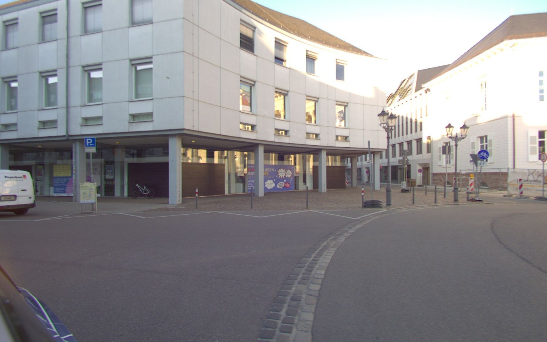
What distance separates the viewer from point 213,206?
46.0 feet

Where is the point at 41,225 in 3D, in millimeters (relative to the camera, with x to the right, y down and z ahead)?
(-6940, 1642, 8664)

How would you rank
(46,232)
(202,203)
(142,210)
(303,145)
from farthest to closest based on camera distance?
(303,145) > (202,203) > (142,210) > (46,232)

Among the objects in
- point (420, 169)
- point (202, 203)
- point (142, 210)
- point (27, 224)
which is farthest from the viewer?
point (420, 169)

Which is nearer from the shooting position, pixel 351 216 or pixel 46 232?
pixel 46 232

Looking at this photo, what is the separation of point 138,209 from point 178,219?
15.2ft

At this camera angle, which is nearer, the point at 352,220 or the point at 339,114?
the point at 352,220

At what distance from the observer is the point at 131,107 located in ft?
48.5

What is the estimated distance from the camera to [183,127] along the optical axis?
1390cm

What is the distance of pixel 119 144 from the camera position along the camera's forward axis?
17801 mm

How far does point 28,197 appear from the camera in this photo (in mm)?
11553

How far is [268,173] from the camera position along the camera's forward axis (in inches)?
912

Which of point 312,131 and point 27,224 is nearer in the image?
point 27,224

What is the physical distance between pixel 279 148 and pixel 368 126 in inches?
347

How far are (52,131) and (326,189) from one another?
742 inches

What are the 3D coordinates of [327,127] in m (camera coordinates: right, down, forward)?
(4.67, -3.35, 22.85)

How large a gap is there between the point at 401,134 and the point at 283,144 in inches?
1300

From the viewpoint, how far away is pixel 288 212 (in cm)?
1155

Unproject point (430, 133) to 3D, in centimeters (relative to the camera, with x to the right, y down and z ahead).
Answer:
(2156, -471, 3793)

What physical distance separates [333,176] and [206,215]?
18.1 metres

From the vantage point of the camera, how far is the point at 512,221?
8.72 metres

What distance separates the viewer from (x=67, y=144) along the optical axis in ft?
58.9

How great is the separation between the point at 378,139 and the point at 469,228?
18.8 meters
